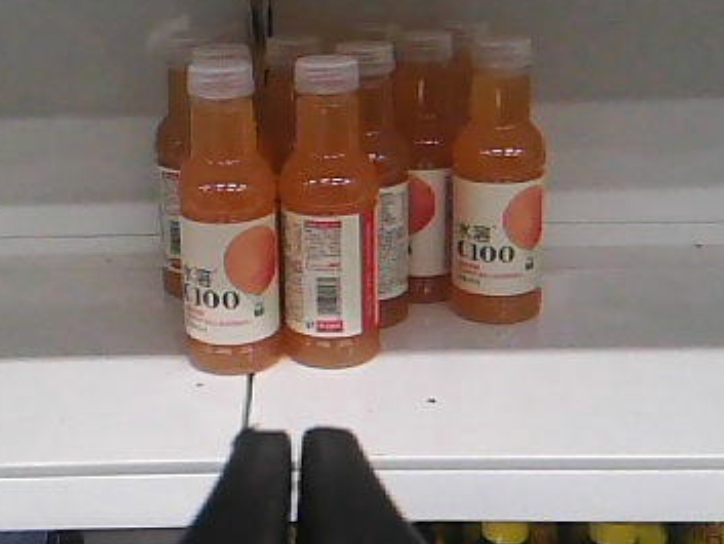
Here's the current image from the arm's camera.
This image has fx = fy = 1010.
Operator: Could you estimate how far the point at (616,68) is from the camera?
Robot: 32.8 inches
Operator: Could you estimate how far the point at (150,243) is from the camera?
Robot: 34.0 inches
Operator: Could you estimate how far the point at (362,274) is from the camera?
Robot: 25.4 inches
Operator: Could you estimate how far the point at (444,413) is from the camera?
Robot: 24.0 inches
